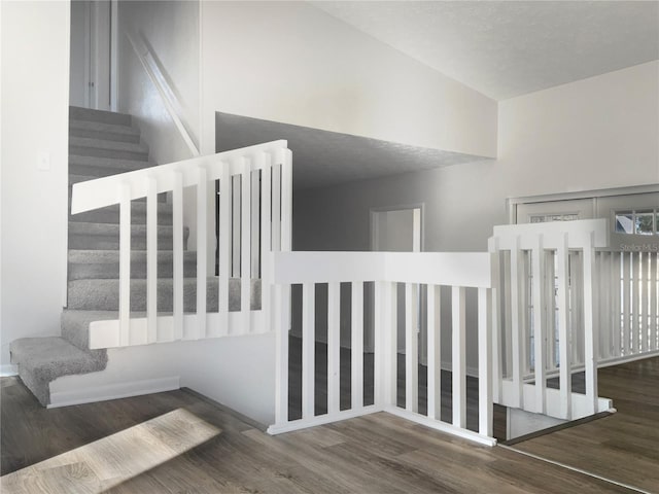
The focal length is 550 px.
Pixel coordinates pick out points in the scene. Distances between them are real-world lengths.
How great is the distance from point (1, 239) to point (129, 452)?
69.9 inches

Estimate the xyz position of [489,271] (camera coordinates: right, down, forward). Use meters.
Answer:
(0.61, 0.09, 2.10)

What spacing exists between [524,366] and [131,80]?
4719 mm

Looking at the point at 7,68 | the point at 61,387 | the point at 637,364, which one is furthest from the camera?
the point at 637,364

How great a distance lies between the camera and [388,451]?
2008 millimetres

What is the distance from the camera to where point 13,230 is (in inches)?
125

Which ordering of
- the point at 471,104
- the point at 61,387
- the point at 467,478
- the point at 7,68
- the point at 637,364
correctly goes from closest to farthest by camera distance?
the point at 467,478
the point at 61,387
the point at 7,68
the point at 637,364
the point at 471,104

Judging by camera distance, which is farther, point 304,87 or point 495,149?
point 495,149

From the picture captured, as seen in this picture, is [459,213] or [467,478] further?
[459,213]

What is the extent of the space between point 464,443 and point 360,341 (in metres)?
0.60

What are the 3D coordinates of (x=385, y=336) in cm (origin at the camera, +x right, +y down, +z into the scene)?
(26, 41, 255)

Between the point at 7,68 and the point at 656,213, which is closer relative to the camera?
the point at 7,68

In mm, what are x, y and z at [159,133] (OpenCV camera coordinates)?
(-1441, -962, 4688)

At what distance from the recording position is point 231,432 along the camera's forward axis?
2.21 m

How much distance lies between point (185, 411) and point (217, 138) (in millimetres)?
2728

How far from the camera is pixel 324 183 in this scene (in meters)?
7.68

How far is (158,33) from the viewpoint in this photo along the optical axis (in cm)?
479

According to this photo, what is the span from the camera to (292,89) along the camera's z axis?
420cm

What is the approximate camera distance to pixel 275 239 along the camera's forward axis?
10.5 ft

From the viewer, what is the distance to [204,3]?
12.4 ft

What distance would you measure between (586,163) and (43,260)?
435 centimetres

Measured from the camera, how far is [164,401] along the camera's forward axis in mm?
2723

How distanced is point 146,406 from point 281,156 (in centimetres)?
154
